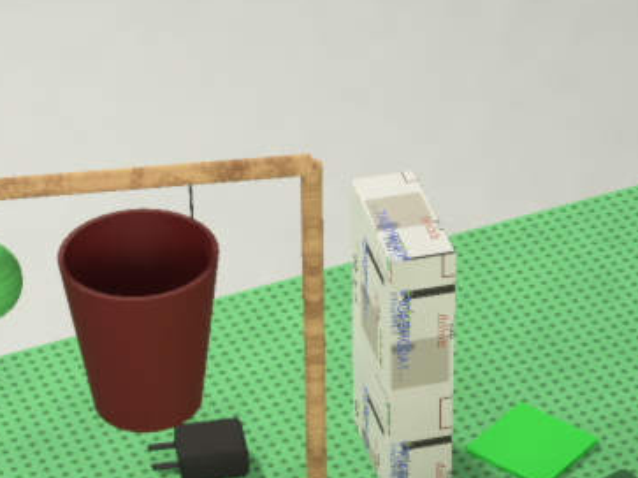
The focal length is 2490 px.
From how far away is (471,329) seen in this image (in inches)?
64.64

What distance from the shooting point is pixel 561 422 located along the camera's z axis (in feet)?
5.100

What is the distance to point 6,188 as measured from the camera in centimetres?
125.9

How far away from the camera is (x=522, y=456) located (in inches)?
60.15

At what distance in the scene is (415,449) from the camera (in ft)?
4.833

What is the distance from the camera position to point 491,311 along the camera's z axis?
5.439 feet

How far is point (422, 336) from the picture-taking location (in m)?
1.427

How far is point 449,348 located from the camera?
1.437 m
